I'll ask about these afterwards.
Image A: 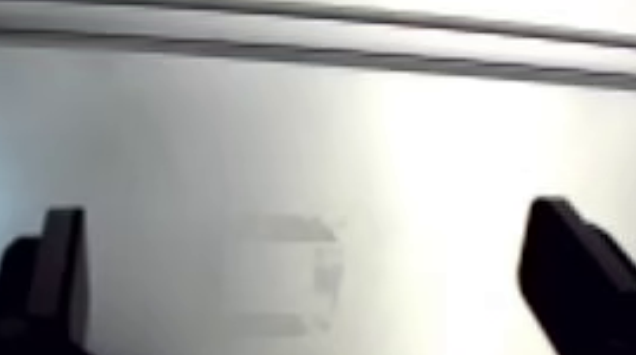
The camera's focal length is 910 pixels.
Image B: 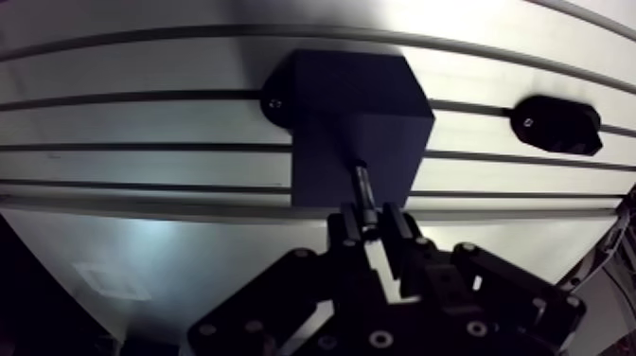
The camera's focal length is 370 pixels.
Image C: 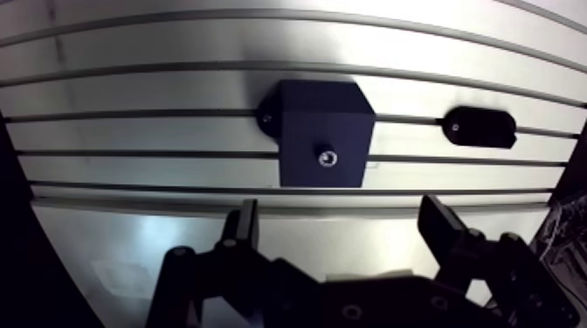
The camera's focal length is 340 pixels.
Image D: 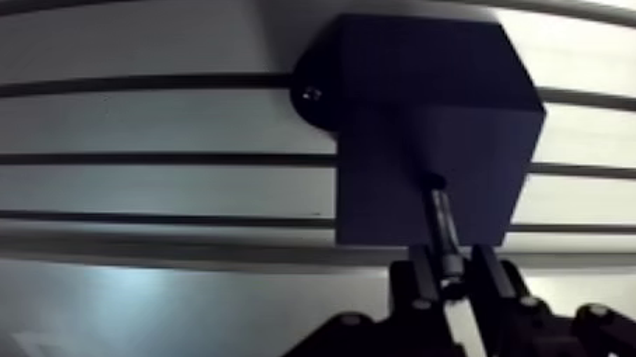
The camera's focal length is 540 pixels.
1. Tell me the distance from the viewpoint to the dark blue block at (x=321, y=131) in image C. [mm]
It's roughly 265mm from the lens.
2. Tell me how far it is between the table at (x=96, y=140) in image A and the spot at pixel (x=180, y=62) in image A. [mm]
It comes to 74mm.
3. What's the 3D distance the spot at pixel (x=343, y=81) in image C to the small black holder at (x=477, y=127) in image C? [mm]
Around 159mm, point to point.
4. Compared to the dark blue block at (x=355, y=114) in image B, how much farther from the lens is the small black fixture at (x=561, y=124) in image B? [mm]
The small black fixture at (x=561, y=124) in image B is farther by 60mm.
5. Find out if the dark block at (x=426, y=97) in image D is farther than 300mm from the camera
Nope
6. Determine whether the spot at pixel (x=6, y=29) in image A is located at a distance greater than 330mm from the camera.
Yep
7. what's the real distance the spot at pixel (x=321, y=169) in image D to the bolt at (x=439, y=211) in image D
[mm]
About 115mm, straight-line.
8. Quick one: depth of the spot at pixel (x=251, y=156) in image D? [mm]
Close to 295mm.
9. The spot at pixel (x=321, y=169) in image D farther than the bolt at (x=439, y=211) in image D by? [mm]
Depth difference is 106mm.
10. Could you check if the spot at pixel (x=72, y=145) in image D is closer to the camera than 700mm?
Yep
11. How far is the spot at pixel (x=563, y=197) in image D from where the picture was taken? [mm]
The depth is 301mm.
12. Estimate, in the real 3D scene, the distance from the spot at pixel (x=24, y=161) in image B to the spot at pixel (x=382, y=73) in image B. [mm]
~345mm
